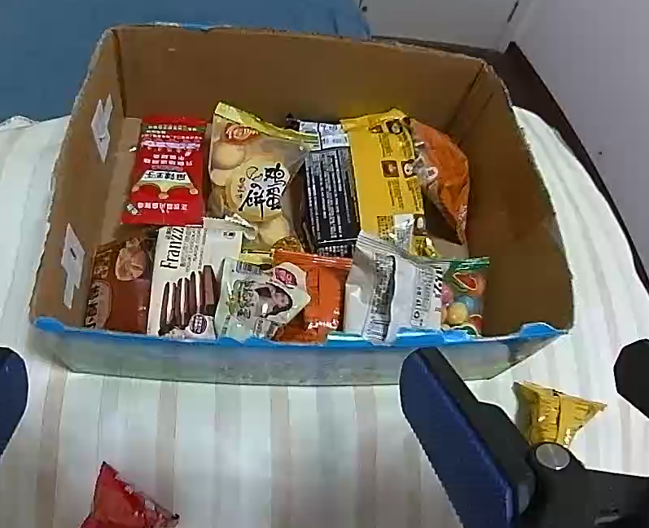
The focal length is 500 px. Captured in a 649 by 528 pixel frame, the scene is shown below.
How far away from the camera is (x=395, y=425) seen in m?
0.350

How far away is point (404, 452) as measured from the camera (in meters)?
0.340

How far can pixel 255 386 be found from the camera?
0.348 meters

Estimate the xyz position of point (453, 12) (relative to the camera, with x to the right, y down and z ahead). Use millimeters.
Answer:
(628, -1087, 2005)

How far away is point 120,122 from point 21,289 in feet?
0.539

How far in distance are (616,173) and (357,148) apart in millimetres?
1697

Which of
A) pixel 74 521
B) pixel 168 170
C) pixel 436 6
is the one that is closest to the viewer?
pixel 74 521

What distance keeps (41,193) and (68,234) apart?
112 mm

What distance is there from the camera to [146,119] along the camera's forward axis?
0.401 metres

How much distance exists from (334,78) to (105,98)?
0.189 metres

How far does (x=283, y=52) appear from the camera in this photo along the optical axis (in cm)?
37.1

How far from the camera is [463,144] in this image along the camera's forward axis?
453mm

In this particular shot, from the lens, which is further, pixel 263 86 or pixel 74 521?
pixel 263 86

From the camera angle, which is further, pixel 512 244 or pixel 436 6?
pixel 436 6

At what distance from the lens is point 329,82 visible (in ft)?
1.329

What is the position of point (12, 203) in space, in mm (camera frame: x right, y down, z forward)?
(-242, -44, 336)

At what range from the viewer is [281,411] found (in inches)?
13.59
